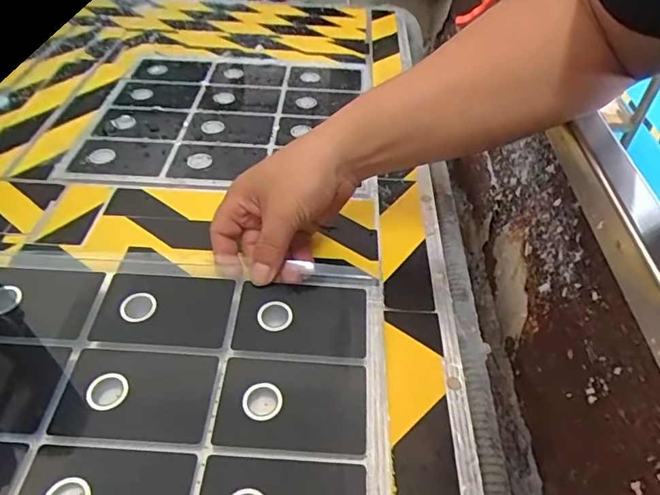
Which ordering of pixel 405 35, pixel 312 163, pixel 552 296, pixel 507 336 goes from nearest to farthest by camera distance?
1. pixel 312 163
2. pixel 552 296
3. pixel 507 336
4. pixel 405 35

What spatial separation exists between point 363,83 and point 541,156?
280 mm

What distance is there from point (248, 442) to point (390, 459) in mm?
86

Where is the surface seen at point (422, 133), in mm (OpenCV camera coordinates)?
(67, -82, 361)

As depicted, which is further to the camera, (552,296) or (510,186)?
(510,186)

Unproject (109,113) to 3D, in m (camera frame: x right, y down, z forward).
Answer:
(-0.249, -0.151, 0.566)

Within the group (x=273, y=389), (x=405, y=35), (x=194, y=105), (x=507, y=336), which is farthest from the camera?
(x=405, y=35)

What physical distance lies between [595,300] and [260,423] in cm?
24.7

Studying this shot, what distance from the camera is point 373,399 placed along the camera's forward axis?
326 mm

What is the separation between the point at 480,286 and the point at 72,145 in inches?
18.79

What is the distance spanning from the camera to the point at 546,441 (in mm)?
415

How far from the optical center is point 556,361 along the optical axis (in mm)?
406

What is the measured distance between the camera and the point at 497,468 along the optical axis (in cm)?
32.0

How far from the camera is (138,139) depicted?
537 millimetres

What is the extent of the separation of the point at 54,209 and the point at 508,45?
400 millimetres

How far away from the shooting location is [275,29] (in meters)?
0.765

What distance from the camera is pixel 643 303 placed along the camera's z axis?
0.866ft

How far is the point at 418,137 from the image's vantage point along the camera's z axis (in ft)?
1.194

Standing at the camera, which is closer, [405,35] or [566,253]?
[566,253]

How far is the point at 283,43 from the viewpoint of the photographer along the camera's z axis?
2.372 ft

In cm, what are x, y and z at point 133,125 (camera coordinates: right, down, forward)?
(-21.8, -13.5, 55.4)

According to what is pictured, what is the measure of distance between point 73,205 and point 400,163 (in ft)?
0.974

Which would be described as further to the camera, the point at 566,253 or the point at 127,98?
the point at 127,98
